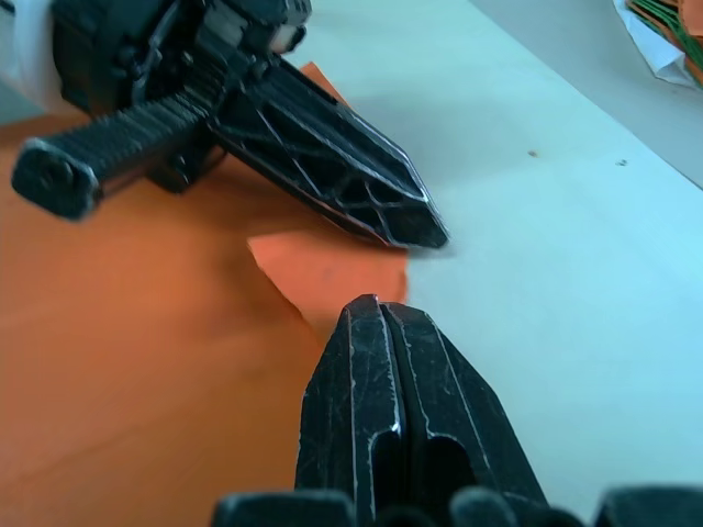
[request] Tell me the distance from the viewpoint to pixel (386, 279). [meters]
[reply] roughly 0.130 meters
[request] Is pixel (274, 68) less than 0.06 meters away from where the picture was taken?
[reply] no
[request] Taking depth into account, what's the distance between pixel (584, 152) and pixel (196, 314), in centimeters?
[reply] roughly 17.3 centimeters
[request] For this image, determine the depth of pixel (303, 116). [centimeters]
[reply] roughly 11.6 centimeters
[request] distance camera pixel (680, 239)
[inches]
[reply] roughly 6.3 inches
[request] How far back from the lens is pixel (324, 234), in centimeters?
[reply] roughly 13.7 centimeters
